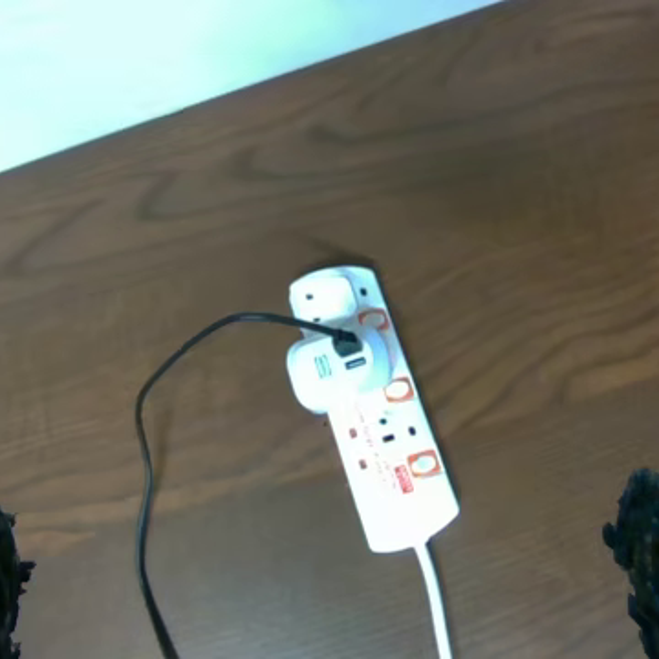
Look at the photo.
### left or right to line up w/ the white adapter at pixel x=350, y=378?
right

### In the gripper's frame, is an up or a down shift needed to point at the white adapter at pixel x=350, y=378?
down

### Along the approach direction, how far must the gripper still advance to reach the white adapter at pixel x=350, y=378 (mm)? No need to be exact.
279

